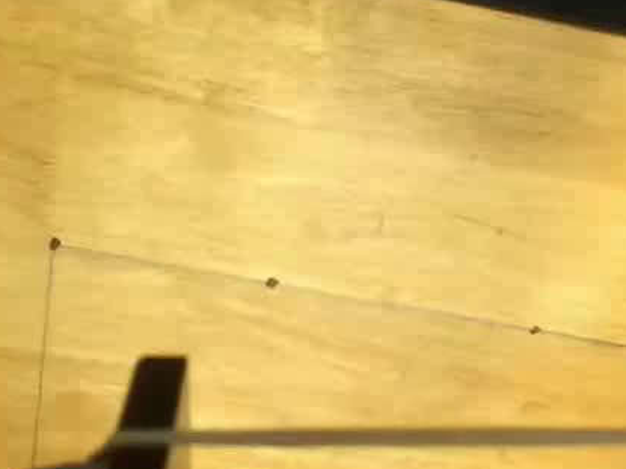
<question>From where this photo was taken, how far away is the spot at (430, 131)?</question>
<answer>49.2 cm</answer>
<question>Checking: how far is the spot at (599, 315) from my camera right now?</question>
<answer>53.1 cm</answer>
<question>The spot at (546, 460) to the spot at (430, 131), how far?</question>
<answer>18.7 cm</answer>
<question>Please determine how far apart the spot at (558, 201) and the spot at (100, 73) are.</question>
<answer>21.3 cm</answer>
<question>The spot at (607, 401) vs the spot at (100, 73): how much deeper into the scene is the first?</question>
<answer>7.2 cm</answer>
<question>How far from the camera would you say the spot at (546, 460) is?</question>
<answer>56.2 cm</answer>
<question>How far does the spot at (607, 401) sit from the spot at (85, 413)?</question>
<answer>25.8 cm</answer>
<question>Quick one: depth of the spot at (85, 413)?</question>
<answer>54.7 cm</answer>
